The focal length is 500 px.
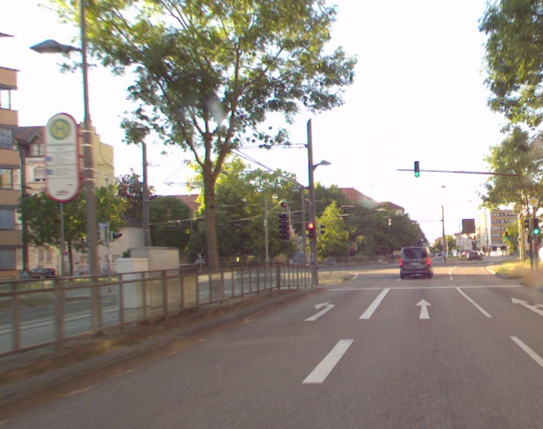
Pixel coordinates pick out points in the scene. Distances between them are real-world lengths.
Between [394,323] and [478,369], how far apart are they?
4682 millimetres

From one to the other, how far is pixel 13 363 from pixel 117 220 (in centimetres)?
4207

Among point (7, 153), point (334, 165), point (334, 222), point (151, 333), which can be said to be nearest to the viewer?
point (151, 333)

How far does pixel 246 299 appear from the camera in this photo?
14.6m

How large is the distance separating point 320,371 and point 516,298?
35.3 ft

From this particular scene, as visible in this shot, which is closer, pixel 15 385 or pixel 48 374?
pixel 15 385

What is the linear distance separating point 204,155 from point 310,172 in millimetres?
11832

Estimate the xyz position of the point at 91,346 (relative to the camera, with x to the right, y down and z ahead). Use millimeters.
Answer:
(-2373, 1857, 8002)

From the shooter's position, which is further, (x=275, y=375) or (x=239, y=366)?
(x=239, y=366)

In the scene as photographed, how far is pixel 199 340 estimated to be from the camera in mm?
9821

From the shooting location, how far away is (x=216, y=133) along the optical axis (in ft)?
50.1

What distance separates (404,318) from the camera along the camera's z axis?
1151 centimetres

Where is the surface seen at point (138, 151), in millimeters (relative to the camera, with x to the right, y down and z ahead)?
(-2897, -1436, 13514)

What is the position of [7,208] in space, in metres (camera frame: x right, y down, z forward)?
(-21.66, -0.30, 52.38)

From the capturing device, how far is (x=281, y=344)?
29.8ft

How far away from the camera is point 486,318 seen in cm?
1070

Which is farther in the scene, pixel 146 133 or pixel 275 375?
pixel 146 133

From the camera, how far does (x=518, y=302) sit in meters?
13.6

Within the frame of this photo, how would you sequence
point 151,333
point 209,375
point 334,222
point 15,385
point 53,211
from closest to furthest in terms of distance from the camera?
point 15,385, point 209,375, point 151,333, point 53,211, point 334,222

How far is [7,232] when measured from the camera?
2053 inches

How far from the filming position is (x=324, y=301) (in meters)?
16.8

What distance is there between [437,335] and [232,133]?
9.41 meters

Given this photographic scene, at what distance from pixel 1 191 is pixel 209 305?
147 feet
